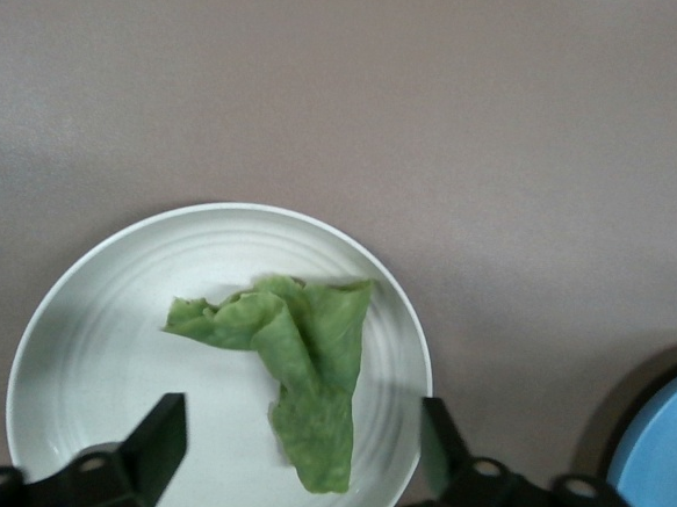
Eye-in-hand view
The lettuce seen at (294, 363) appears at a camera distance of 8.4 in.
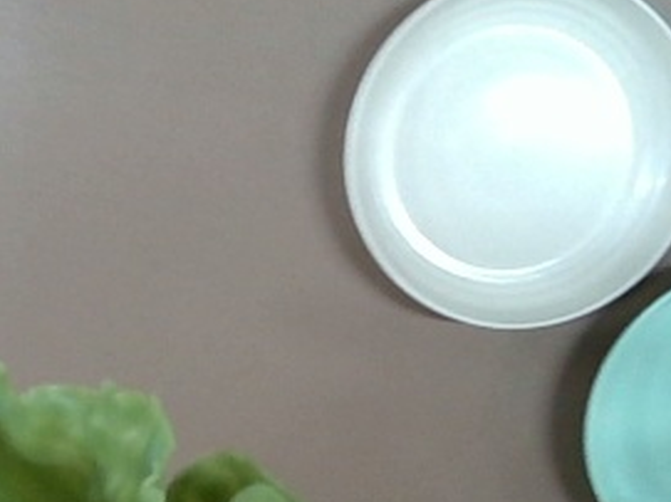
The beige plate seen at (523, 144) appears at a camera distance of 22.4 in.
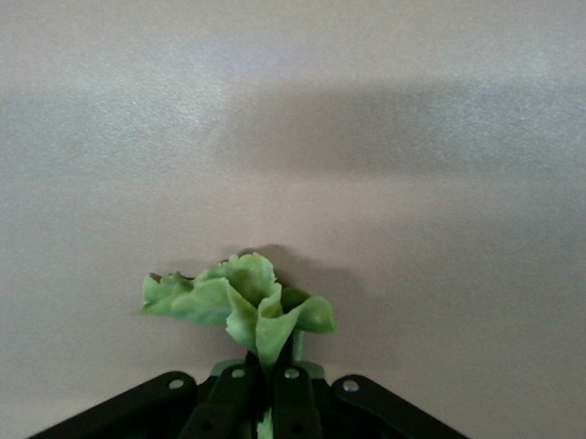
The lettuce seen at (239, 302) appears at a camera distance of 5.3 in.
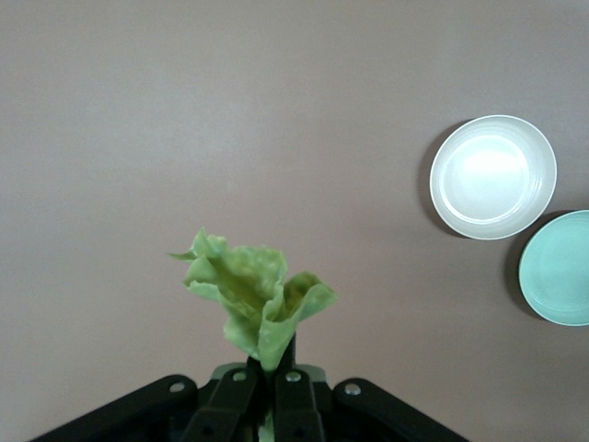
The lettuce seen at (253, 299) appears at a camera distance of 5.6 in.
